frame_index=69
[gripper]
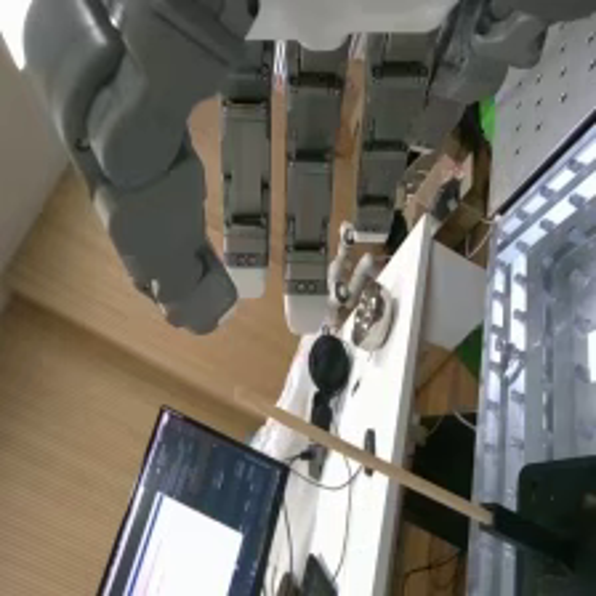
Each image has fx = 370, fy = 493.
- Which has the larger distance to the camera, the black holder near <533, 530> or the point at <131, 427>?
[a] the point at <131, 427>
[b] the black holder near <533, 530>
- a
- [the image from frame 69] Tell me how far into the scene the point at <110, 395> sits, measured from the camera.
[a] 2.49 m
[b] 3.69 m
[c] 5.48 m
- a
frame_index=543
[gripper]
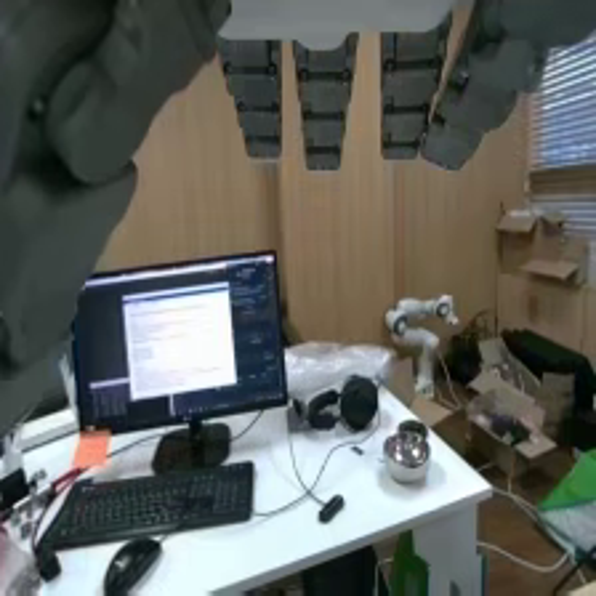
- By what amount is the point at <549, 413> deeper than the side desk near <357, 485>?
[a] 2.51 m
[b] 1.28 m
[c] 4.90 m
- b
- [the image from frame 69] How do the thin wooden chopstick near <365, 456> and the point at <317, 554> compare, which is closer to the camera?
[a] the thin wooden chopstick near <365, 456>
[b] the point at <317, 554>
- a
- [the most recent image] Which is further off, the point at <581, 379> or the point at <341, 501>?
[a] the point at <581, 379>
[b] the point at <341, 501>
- a
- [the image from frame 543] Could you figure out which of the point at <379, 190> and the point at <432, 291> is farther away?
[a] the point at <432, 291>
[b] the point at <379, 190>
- a
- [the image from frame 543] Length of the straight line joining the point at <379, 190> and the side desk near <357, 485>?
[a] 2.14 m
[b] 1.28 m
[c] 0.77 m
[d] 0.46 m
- a
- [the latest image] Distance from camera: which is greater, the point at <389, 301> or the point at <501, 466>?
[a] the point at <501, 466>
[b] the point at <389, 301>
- b
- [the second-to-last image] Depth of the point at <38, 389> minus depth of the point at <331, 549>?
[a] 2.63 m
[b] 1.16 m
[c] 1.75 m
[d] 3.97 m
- c
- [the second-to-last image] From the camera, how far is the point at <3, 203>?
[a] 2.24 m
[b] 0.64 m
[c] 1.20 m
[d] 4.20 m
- a
